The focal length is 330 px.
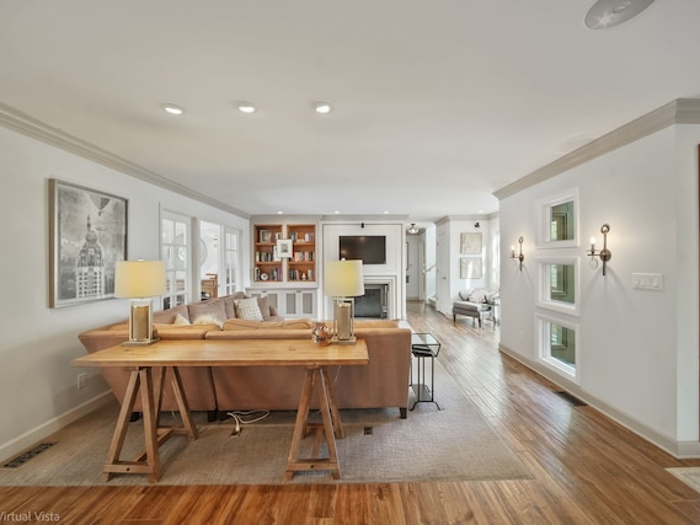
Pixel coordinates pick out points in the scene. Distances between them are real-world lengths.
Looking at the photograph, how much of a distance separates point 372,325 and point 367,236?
4.75m

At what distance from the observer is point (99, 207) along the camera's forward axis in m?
3.28

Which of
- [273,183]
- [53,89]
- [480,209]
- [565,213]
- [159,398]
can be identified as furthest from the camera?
[480,209]

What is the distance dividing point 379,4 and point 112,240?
3344 millimetres

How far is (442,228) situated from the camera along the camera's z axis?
8638 millimetres

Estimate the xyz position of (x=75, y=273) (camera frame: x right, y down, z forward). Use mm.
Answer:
(-2380, 96, 3006)

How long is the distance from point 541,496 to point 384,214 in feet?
19.8

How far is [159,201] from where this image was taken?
4.27 m

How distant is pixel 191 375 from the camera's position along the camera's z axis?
2840 millimetres

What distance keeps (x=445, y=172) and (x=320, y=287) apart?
14.2 ft

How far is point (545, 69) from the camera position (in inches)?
69.9

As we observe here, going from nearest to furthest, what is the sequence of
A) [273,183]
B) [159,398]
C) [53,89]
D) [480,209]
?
[53,89] → [159,398] → [273,183] → [480,209]

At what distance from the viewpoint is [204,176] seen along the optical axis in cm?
416

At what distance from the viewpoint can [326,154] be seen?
3272 mm

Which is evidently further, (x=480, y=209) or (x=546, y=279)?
(x=480, y=209)

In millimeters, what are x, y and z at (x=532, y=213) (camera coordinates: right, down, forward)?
(2322, -625, 4069)

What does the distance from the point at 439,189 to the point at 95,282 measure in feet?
14.1

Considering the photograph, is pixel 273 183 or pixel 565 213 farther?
pixel 273 183

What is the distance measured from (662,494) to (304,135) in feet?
11.3

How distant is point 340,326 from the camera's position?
259 centimetres

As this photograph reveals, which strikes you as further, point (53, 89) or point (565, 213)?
point (565, 213)

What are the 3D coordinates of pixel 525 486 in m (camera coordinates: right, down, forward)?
(1.10, 1.39, 2.00)

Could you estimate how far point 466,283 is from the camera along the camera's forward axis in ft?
26.1
